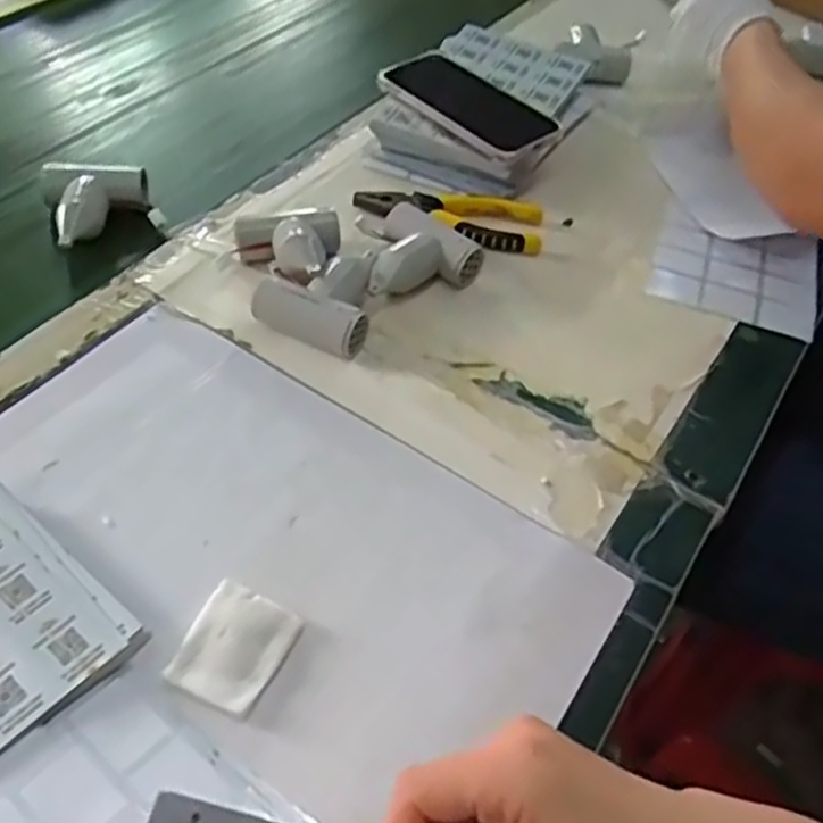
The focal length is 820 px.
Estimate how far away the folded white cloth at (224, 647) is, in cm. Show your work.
Edge pixels: (265, 598), (202, 700)
Real span across the view ≈ 6.2 cm
Span in the image = √((265 − 202)² + (700 − 598)²) = 120 px
Distance from the camera = focal length × real span ÷ span in the image = 820 × 6.2 ÷ 120 = 42.4 cm
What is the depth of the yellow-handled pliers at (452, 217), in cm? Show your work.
Edge pixels: (354, 193), (541, 223)
Real span across the view ≈ 15.4 cm
Span in the image = √((541 − 354)² + (223 − 193)²) = 189 px
Distance from the camera = focal length × real span ÷ span in the image = 820 × 15.4 ÷ 189 = 66.8 cm
